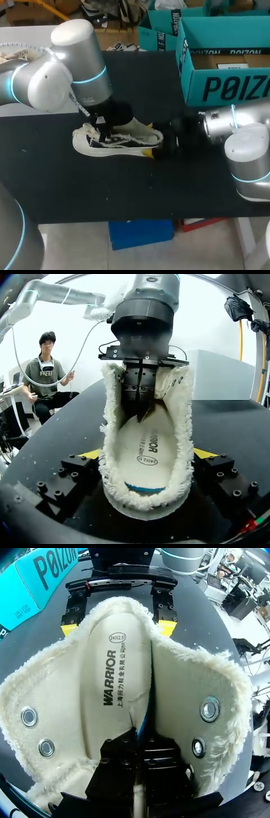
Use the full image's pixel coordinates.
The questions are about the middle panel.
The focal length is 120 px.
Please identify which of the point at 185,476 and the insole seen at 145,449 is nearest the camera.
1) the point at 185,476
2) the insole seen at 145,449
1) the point at 185,476
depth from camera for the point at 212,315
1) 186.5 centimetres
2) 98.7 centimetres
2) 98.7 centimetres
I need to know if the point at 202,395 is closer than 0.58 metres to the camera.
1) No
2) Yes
2) Yes
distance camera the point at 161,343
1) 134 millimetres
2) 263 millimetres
1) 134 millimetres
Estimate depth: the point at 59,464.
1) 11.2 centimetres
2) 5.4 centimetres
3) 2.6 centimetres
1) 11.2 centimetres
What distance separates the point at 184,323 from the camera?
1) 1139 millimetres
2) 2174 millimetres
1) 1139 millimetres
